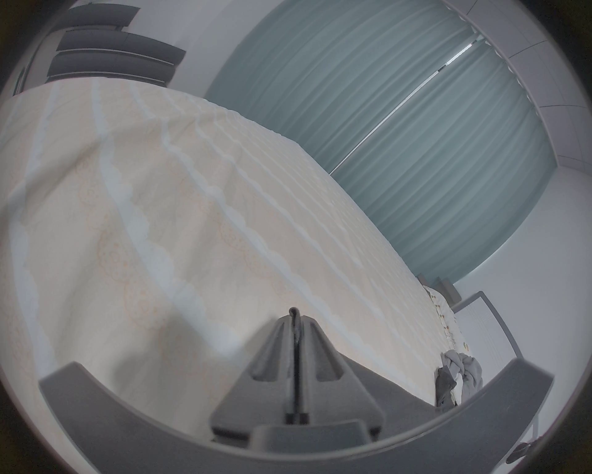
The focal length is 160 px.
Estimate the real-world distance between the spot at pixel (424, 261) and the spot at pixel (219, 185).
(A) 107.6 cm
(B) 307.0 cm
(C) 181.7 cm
(C)
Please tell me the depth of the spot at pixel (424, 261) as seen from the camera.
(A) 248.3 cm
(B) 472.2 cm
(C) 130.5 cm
(C)
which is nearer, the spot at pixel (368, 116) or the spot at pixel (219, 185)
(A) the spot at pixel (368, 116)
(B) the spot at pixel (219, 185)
(B)
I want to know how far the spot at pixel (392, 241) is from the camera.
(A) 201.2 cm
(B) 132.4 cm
(B)
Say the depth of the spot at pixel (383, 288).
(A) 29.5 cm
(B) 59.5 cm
(A)
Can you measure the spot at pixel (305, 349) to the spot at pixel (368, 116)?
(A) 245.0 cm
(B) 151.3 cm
(B)
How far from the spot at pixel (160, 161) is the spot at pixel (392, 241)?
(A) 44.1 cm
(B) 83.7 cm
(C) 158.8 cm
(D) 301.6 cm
(C)
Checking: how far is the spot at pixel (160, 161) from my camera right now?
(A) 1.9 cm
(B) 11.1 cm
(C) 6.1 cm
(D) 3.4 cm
(B)
